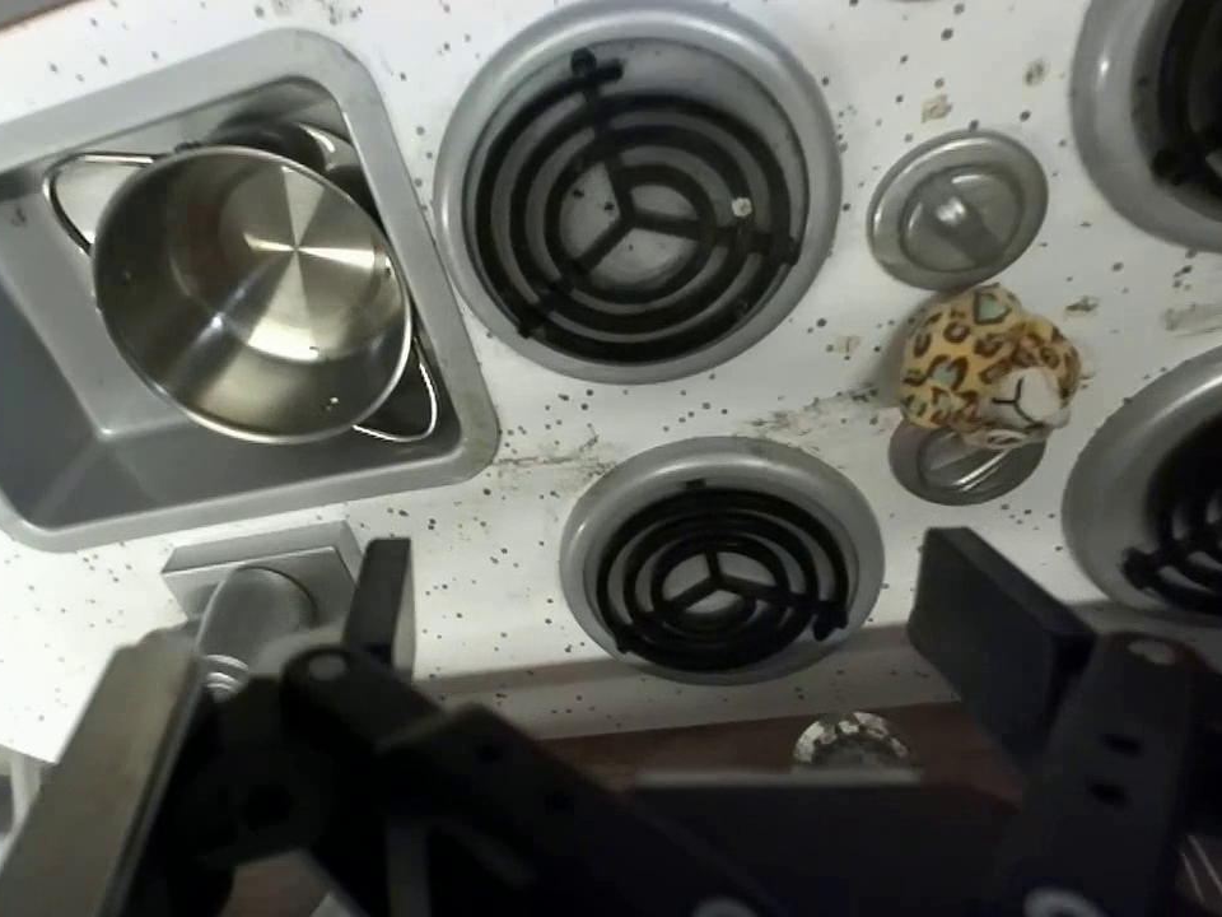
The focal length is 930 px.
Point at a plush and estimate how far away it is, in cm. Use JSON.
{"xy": [983, 369], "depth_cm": 30.9}
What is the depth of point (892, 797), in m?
0.089
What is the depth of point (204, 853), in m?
0.094
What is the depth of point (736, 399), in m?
0.360
